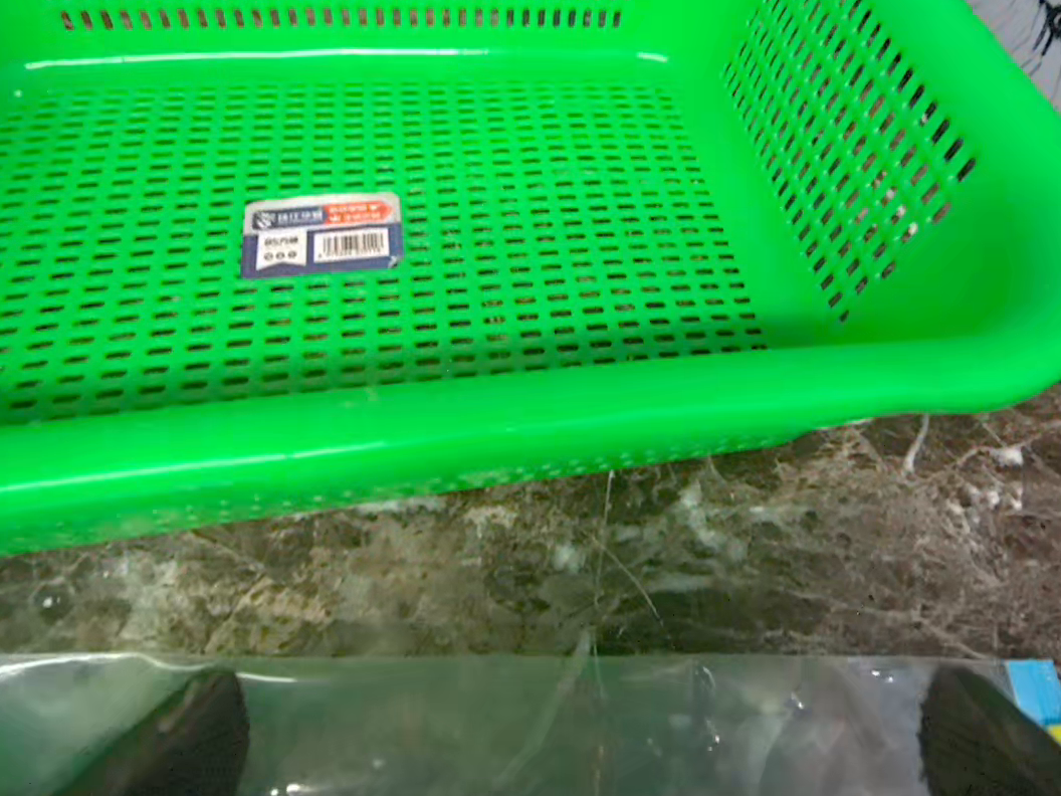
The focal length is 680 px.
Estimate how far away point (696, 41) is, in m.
0.316
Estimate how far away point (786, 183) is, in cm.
26.4
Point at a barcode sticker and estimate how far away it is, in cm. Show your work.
Location: (308, 235)
Edges: (243, 241), (400, 226)
Span in the image = √((400 − 243)² + (241 − 226)²) = 158 px
Actual span ≈ 5.4 cm
Distance from the camera = focal length × actual span ÷ span in the image = 680 × 5.4 ÷ 158 = 23.2 cm
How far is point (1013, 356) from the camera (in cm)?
14.0
